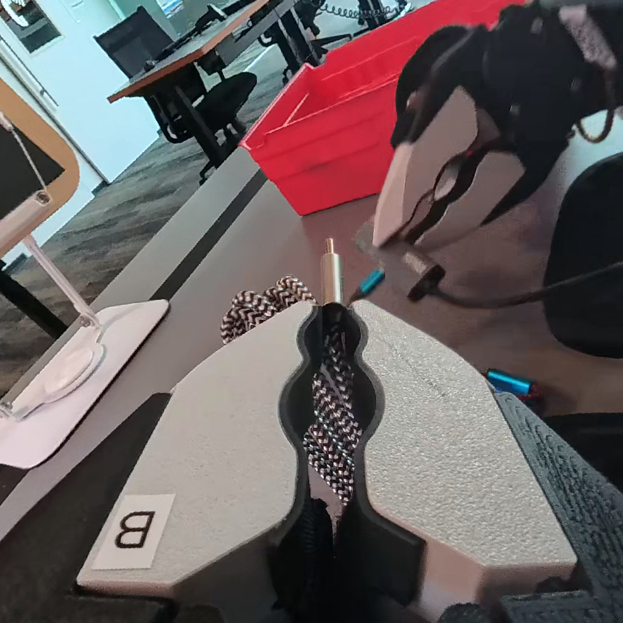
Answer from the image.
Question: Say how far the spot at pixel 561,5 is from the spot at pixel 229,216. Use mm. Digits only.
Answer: 510

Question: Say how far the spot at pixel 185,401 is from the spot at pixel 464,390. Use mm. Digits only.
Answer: 52

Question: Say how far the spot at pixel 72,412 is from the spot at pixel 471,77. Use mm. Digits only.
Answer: 459

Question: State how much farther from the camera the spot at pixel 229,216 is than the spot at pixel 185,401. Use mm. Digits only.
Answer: 624

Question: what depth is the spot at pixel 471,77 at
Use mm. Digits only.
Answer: 278

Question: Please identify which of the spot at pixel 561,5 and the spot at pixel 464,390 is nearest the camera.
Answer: spot at pixel 464,390

